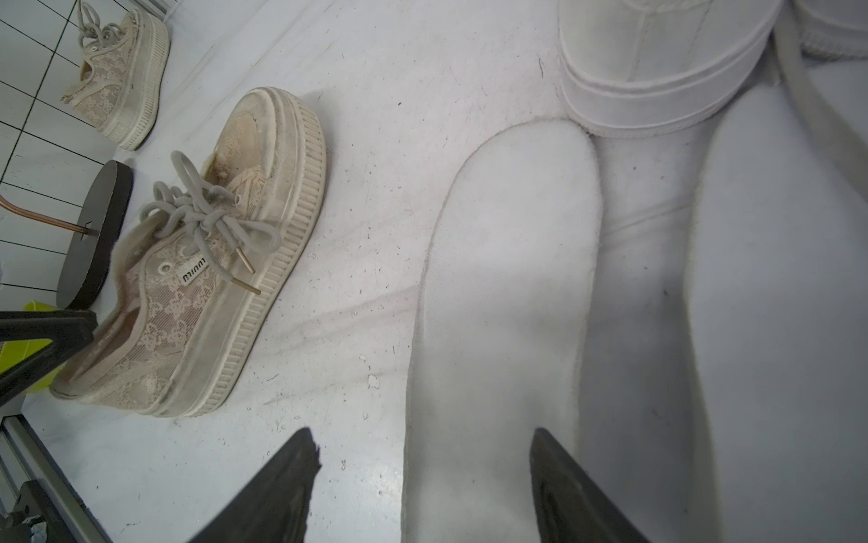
<question>In the camera image, does the shoelace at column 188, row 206 fail to be on the gripper's left?</question>
<answer>no</answer>
<question>Would the centre of the photo get closer to the shoe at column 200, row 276 if the shoe were nudged slightly rightward?</question>
<answer>yes</answer>
<question>If the shoelace were slid straight up to the top edge of the photo, would it still be in the left half?</question>
<answer>yes</answer>
<question>Does the insole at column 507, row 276 sit sideways between the shoe and the image's left edge?</question>
<answer>no</answer>
<question>If someone said the camera shows the insole on the gripper's left, would you agree or disagree?</question>
<answer>disagree</answer>
